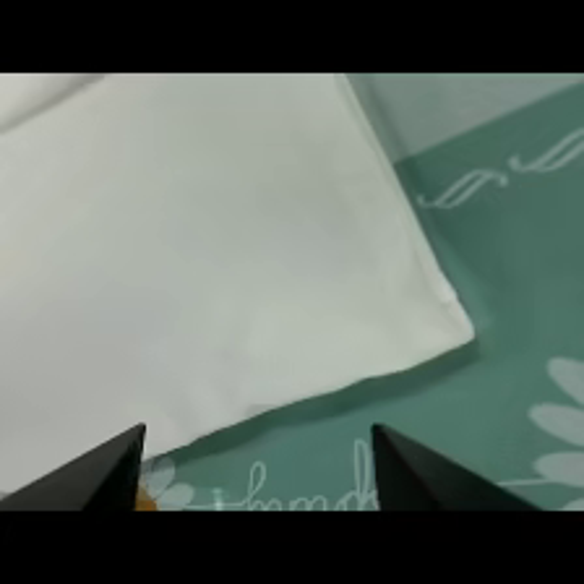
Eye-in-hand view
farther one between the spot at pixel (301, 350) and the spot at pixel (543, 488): spot at pixel (301, 350)
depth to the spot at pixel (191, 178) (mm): 296
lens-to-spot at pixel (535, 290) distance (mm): 215
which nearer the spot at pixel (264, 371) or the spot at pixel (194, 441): spot at pixel (264, 371)
